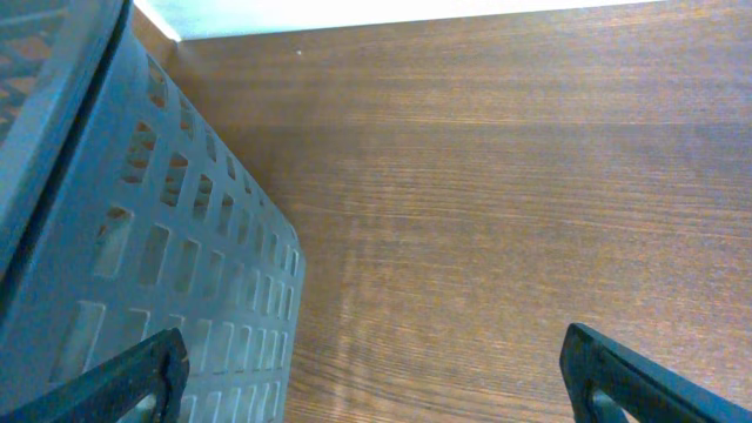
Query: Which way to the grey perforated basket at pixel [142, 236] from the tool tip, left or right? Answer in a sentence.
Result: It's left for the grey perforated basket at pixel [142, 236].
